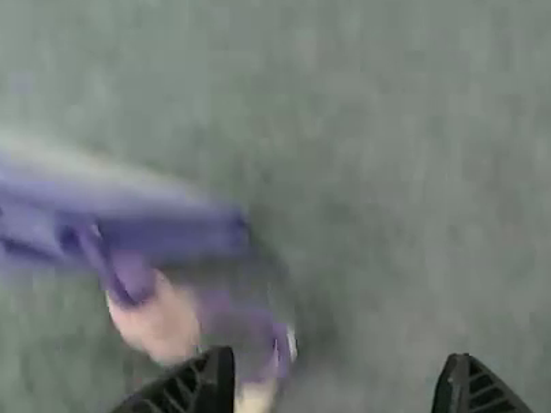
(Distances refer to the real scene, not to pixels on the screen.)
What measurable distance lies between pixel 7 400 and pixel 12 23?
24.9 cm

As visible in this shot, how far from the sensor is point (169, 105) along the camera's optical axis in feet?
1.19

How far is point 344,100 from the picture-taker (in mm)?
352

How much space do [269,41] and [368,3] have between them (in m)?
0.07

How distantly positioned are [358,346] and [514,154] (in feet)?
0.44

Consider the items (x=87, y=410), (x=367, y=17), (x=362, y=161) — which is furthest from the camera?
(x=367, y=17)

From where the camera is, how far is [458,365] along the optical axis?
11.5 centimetres

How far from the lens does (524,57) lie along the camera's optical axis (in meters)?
0.35

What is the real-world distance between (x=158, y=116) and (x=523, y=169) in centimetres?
20.2

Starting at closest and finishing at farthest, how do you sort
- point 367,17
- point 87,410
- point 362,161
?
point 87,410 → point 362,161 → point 367,17

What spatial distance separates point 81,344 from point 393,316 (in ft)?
0.49

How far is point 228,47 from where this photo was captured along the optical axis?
1.256 feet

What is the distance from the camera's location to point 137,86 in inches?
14.70

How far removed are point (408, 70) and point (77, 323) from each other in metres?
0.23

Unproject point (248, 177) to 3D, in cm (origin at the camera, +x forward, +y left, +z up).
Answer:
(33.2, 1.4, 1.5)

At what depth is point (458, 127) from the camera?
334mm

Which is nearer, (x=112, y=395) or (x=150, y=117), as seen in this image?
(x=112, y=395)

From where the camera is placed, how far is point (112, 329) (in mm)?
296

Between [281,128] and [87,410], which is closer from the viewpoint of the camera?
[87,410]

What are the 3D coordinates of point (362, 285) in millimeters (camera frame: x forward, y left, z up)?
(294, -42, -38)

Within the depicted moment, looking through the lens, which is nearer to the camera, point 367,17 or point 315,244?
point 315,244

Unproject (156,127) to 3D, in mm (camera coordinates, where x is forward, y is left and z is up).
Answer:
(356, 68, 45)

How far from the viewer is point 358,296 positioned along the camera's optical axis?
0.29 meters
